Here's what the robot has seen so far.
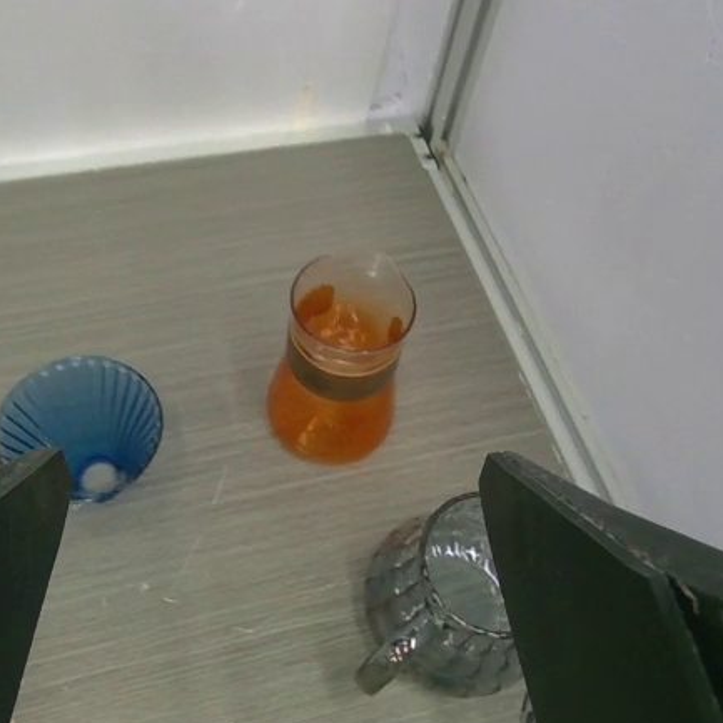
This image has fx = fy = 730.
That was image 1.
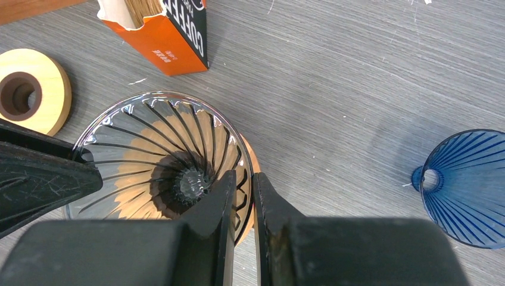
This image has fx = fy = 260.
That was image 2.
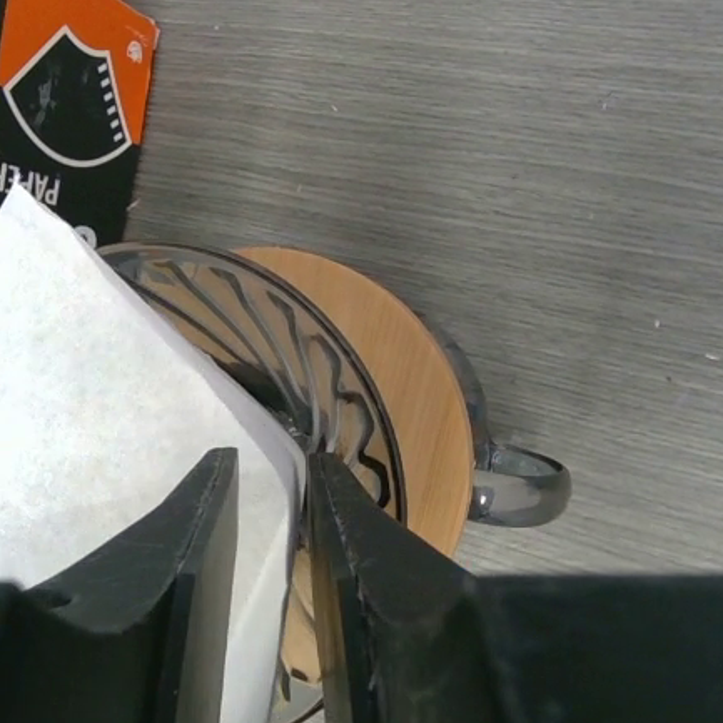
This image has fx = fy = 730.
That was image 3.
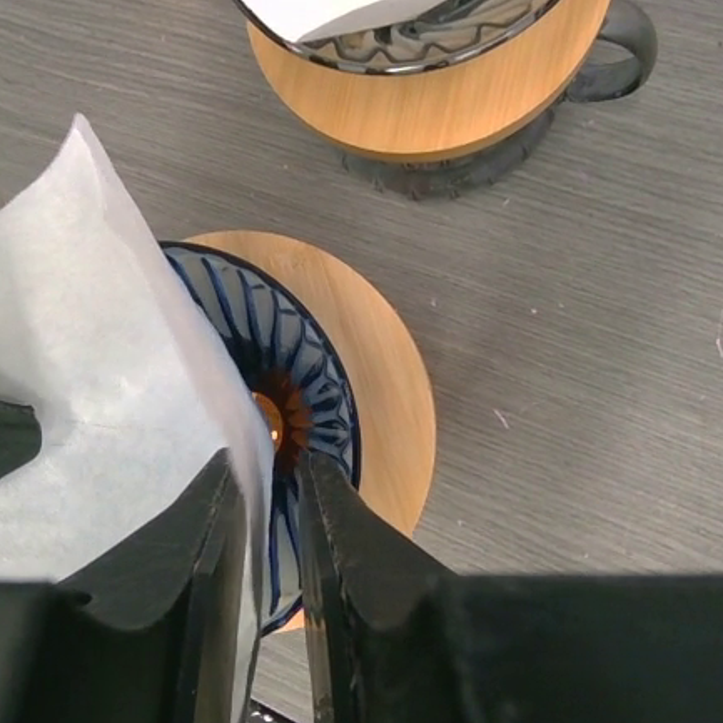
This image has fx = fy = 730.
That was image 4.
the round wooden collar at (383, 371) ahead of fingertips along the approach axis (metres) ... 0.050
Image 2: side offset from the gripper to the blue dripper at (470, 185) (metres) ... right: 0.214
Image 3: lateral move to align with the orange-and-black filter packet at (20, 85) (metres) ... left: 0.093
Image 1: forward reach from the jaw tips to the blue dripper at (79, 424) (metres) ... 0.188
